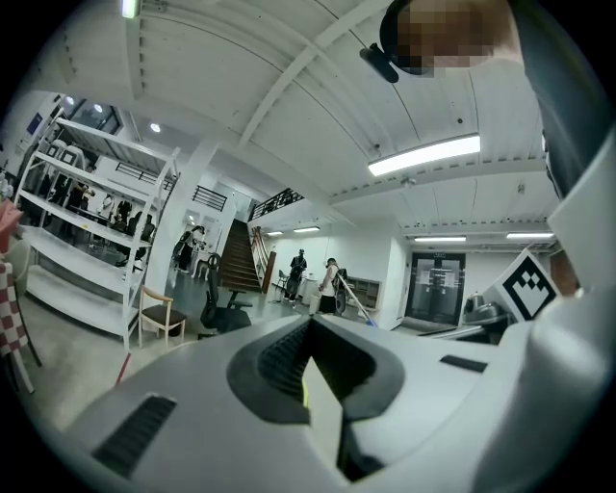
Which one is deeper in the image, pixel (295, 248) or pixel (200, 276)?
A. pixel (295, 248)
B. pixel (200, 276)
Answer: A. pixel (295, 248)
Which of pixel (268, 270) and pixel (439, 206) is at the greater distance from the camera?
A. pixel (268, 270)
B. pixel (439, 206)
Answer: A. pixel (268, 270)
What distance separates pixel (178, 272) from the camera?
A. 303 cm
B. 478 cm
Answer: A. 303 cm
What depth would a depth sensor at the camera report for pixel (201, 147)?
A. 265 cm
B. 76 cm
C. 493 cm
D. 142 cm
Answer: D. 142 cm
